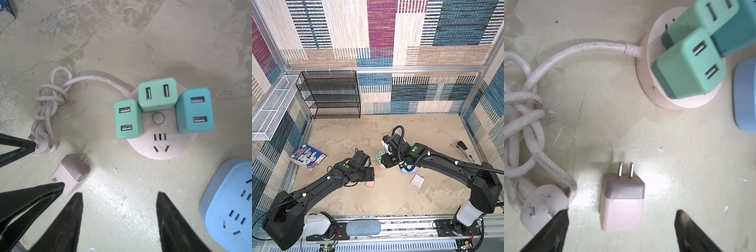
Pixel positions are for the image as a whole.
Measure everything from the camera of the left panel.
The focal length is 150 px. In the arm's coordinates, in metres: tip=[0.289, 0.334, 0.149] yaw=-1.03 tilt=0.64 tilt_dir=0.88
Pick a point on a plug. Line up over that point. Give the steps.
Plug: at (71, 171)
Spot straight below the gripper: (139, 167)
Offset right in the picture ≈ -0.099 m
Offset up in the picture ≈ -0.005 m
Picture right, in the arm's axes = (cos(yaw), sin(yaw)) = (cos(-1.03), sin(-1.03)) = (0.515, -0.857)
Picture up, in the arm's axes = (-sin(yaw), cos(yaw)) = (0.857, 0.515)
Move = offset right × picture right + offset up × picture up = -0.099 × (0.515, -0.857) + (-0.005) × (0.857, 0.515) = (-0.055, 0.082) m
New position = tip + move = (0.289, 0.334) + (-0.055, 0.082) = (0.234, 0.416) m
Distance to move = √((-0.055)² + 0.082²) = 0.099 m
Lined up before moving (within 0.02 m)? 0.099 ≥ 0.02, so no
